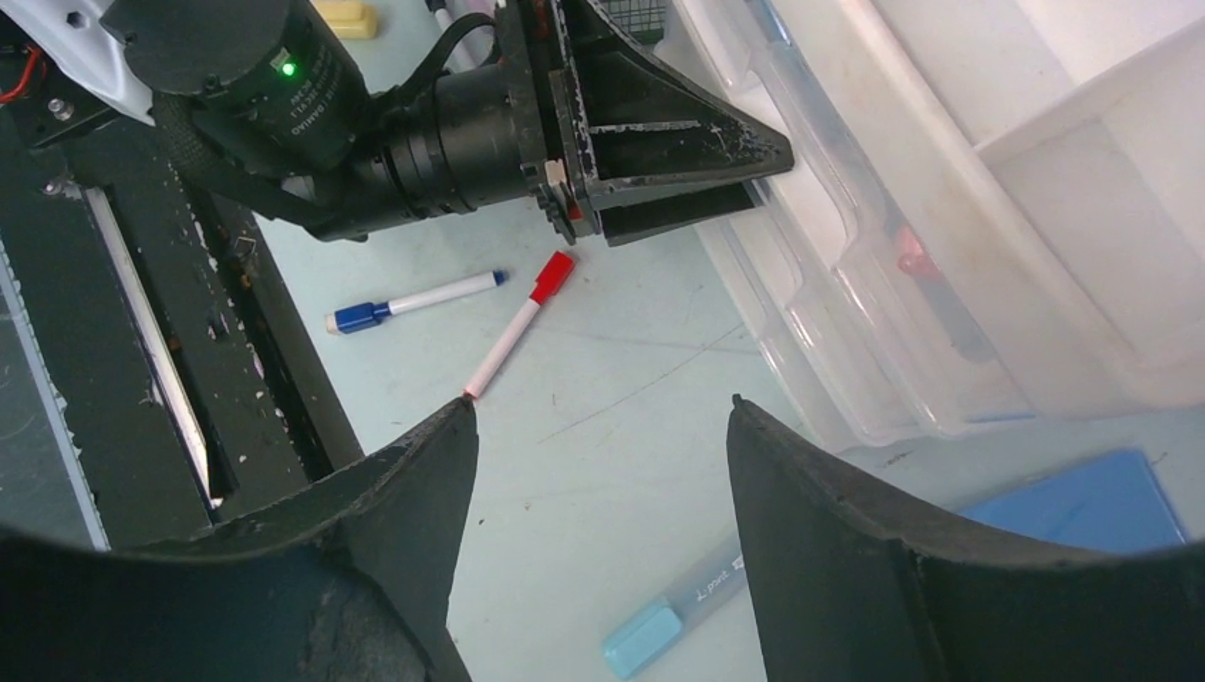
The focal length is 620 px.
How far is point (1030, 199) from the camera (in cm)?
14.9
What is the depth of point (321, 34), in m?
0.201
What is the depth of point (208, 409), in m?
0.371
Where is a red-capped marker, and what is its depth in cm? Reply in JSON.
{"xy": [554, 273], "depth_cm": 37.0}
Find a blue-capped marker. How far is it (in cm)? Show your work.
Position in the image: (357, 318)
Opposite edges: (326, 326), (504, 276)
Apparent size = √((504 - 326)² + (326 - 276)²) = 185 px
True size ≈ 11.2 cm
Distance = focal length × true size / apparent size = 620 × 11.2 / 185 = 37.5 cm
